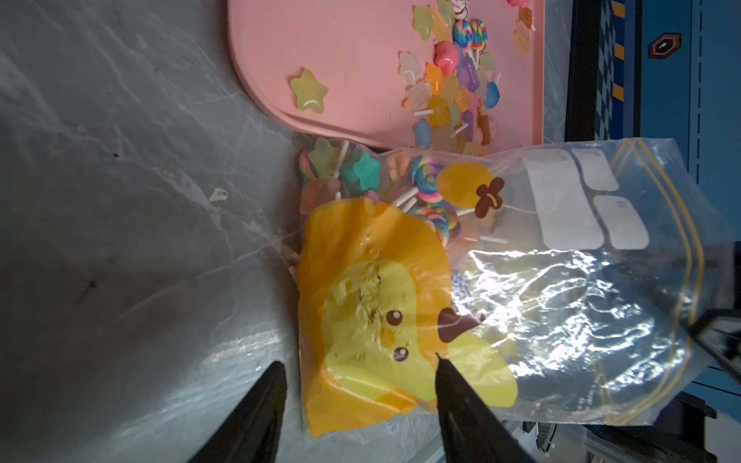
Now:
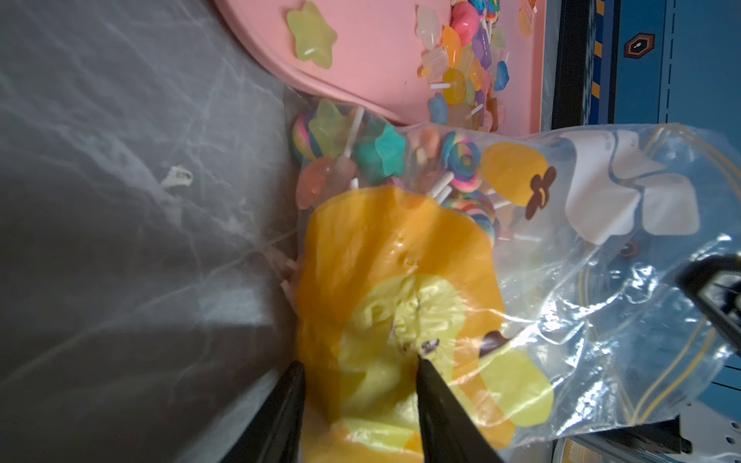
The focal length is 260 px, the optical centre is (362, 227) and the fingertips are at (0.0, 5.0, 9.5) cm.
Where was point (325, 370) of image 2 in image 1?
[314, 326]
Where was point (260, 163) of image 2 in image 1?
[272, 183]
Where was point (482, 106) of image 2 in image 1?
[468, 124]
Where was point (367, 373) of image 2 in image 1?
[342, 330]
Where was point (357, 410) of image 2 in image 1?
[336, 358]
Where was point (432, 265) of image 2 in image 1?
[390, 254]
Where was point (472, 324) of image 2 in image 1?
[425, 300]
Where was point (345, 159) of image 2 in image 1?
[334, 179]
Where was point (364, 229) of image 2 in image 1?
[342, 227]
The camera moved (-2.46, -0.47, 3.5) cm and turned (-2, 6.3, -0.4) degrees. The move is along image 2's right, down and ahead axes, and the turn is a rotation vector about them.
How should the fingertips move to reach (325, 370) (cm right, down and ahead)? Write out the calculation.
Same point in image 1: (314, 326)
Lens distortion: small
Without the rotation = (314, 326) rotated by (2, -6.3, 0.4) degrees = (284, 318)
Parallax in y = 318 - 370 = -52 px
Pixels from centre = 318 - 227 = 91 px
Depth = (focal length × move down - pixels from centre × move ahead) / parallax = (260 × (-0.47) - 91 × 3.5) / (-52) = (-122.2 - 318.5) / (-52) = -440.7 / (-52) = 8.5 cm
Right of the camera ≈ -1.2 cm
Down from the camera ≈ 4.4 cm
From the fingertips = (right, down, depth) - fingertips = (-1.2, 4.4, 8.5) - (0.0, 5.0, 9.5) = (-1.2, -0.6, -1.0) cm
If I closed now, would that point be between the fingertips? maybe
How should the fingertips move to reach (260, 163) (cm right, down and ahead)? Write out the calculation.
Same point in image 1: (272, 183)
Lens distortion: small
Without the rotation = (272, 183) rotated by (2, -6.3, 0.4) degrees = (238, 171)
Parallax in x = 238 - 260 = -22 px
Pixels from centre = 238 - 362 = -124 px
Depth = (focal length × move right - pixels from centre × move ahead) / parallax = (260 × (-2.46) - (-124) × 3.5) / (-22) = (-639.6 - (-434)) / (-22) = -205.6 / (-22) = 9.3 cm
Right of the camera = (x - centre x) × depth / focal length = (260 - 362) × 9.3 / 260 = -3.6 cm
Down from the camera = (y - centre y) × depth / focal length = (163 - 227) × 9.3 / 260 = -2.3 cm
From the fingertips = (right, down, depth) - fingertips = (-3.6, -2.3, 9.3) - (0.0, 5.0, 9.5) = (-3.6, -7.3, -0.2) cm
If I closed now, would that point be between the fingertips? no
